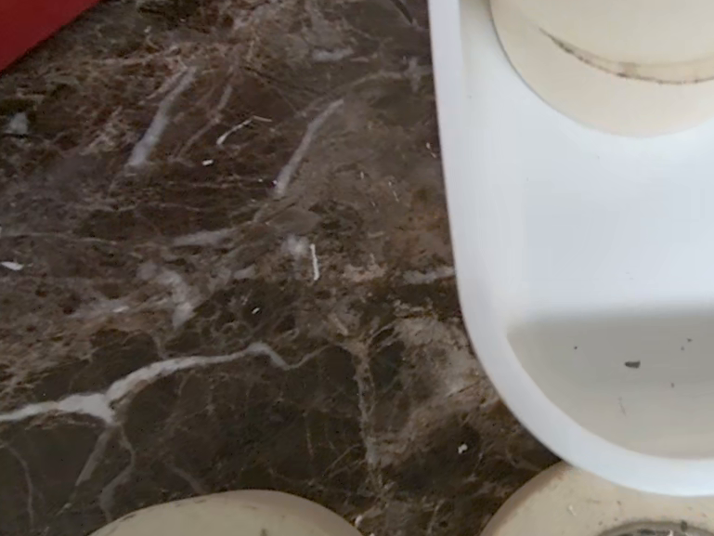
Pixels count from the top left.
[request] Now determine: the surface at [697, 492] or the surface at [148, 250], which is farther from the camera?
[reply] The surface at [148, 250]
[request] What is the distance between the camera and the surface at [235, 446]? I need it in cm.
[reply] 21.6 cm
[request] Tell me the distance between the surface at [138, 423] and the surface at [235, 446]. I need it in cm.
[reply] 3.3 cm
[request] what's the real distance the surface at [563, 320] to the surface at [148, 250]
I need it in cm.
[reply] 14.7 cm
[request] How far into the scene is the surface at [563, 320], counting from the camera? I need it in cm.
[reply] 20.6 cm
